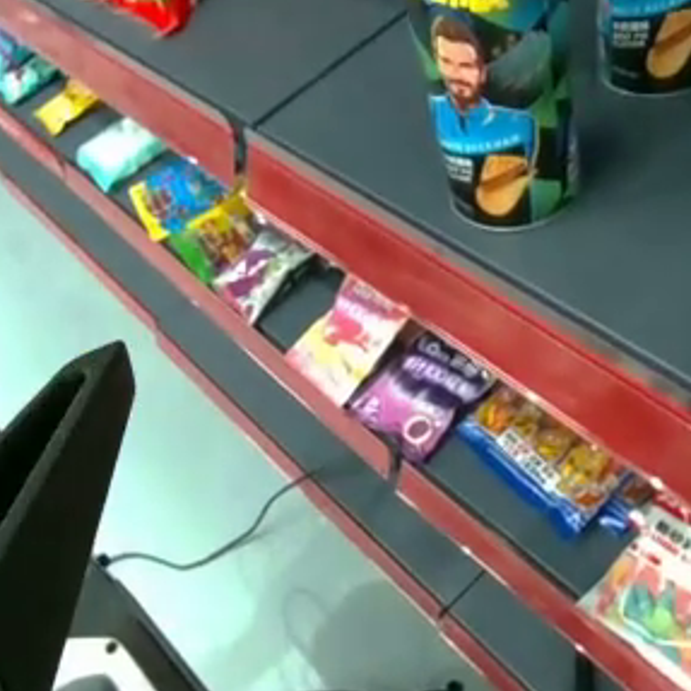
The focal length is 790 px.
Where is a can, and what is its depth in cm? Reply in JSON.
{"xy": [487, 8], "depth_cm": 28.1}
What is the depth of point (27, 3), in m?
0.708
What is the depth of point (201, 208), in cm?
109.1
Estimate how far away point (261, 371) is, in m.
1.461
